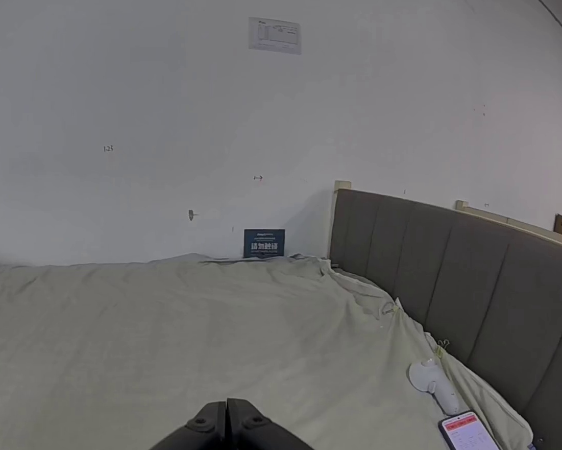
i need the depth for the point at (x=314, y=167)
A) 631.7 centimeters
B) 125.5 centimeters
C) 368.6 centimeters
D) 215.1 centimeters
B) 125.5 centimeters
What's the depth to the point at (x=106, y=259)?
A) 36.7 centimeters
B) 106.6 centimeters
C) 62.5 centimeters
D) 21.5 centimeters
B) 106.6 centimeters
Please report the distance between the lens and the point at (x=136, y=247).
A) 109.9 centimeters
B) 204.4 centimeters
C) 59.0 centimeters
A) 109.9 centimeters
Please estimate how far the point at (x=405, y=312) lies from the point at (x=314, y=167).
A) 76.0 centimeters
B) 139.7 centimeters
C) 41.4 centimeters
A) 76.0 centimeters
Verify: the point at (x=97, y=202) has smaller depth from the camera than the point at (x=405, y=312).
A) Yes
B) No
B) No
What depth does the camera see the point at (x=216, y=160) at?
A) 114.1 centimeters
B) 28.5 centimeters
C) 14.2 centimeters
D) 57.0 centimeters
A) 114.1 centimeters
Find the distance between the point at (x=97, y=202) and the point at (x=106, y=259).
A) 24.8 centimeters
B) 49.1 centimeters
A) 24.8 centimeters
